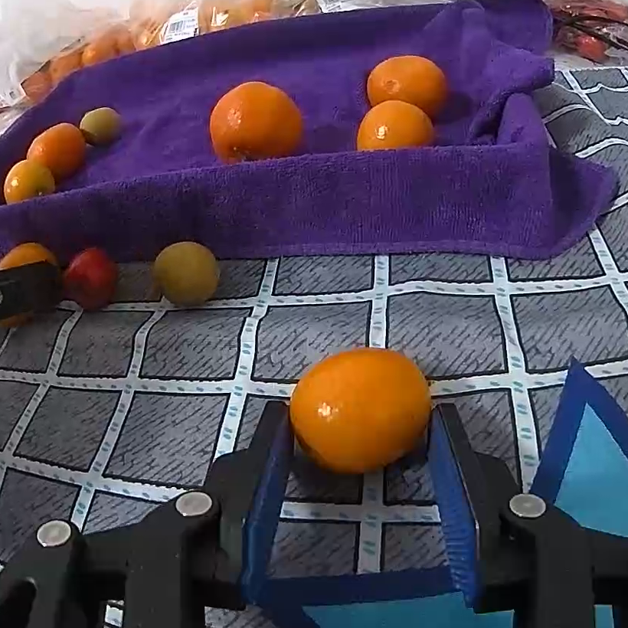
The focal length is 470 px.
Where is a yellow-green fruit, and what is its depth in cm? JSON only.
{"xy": [188, 271], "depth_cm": 16.2}
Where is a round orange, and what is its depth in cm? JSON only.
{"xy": [361, 406], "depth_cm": 10.8}
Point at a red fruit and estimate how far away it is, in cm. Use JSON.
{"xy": [89, 278], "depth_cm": 16.6}
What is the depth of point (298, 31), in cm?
30.0
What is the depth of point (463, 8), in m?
0.27
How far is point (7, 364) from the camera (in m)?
0.16
